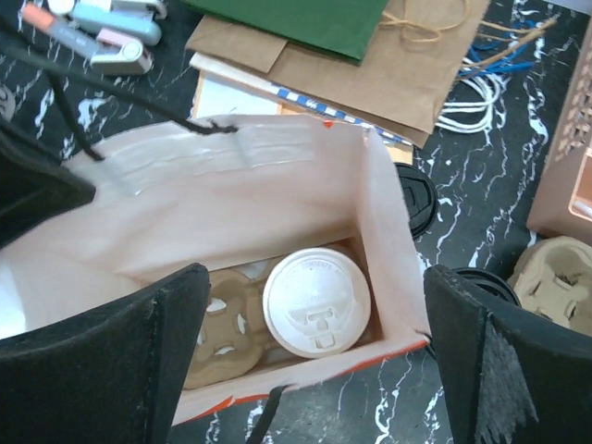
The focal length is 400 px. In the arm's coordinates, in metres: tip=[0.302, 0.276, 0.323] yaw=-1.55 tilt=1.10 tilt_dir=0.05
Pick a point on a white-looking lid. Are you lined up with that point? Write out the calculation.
White-looking lid: at (315, 291)
Spot straight below the gripper: (331, 297)
Error right in the image ≈ -0.013 m
Error up in the image ≈ 0.004 m
Image right, in the arm's axes = (cos(yaw), sin(yaw)) = (cos(-1.55), sin(-1.55)) = (0.021, -1.000)
Image up, in the arm's axes = (-sin(yaw), cos(yaw)) = (1.000, 0.021)
Move = error right × image right + error up × image up = -0.013 × (0.021, -1.000) + 0.004 × (1.000, 0.021) = (0.004, 0.013) m
Goal = tip + move = (0.302, 0.276) + (0.004, 0.013) = (0.306, 0.289) m
Distance to move = √(0.004² + 0.013²) = 0.014 m
Lined up (within 0.02 m)? 0.014 < 0.02, so yes
